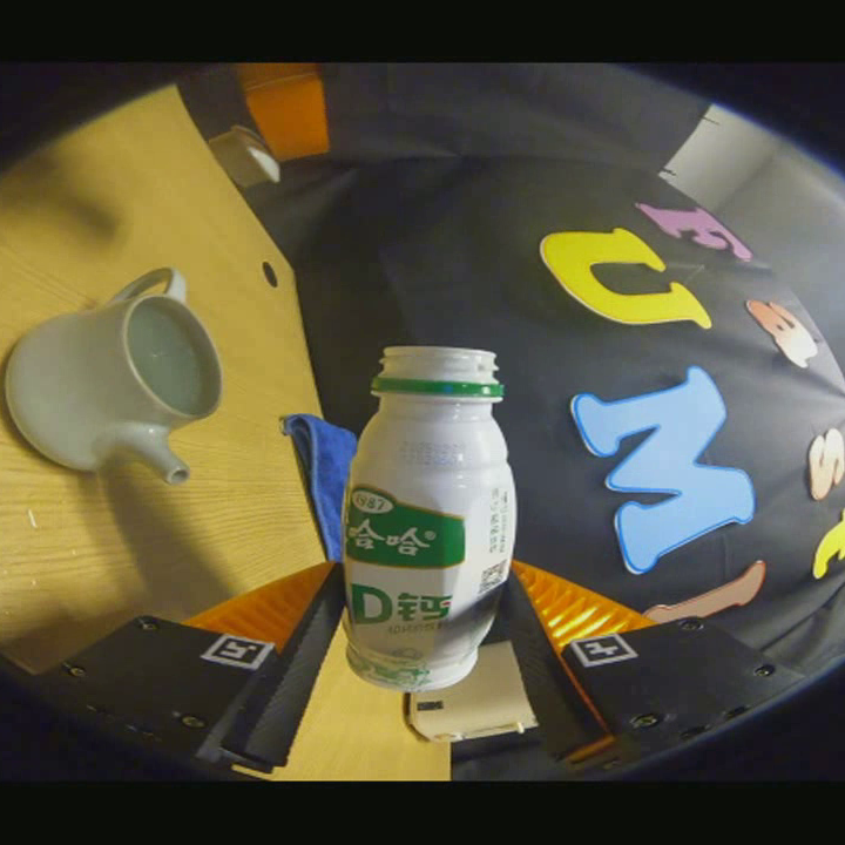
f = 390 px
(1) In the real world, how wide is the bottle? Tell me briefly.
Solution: The breadth of the bottle is about 55 mm.
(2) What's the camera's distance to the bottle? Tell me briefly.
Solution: The bottle lies at roughly 107 mm from the camera.
